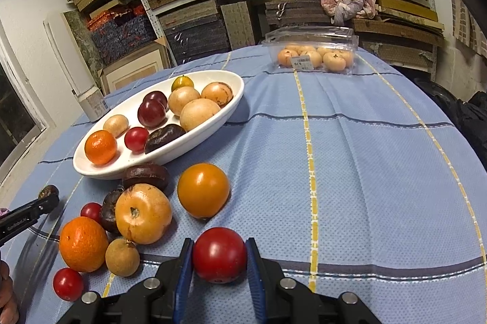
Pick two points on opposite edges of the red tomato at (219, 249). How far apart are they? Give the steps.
Physical span: about 3.1 cm
Edges: (219, 227), (219, 283)
Span in pixels = 283 - 227 = 56 px
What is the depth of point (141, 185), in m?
0.146
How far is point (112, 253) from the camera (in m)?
0.132
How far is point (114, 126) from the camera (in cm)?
28.0
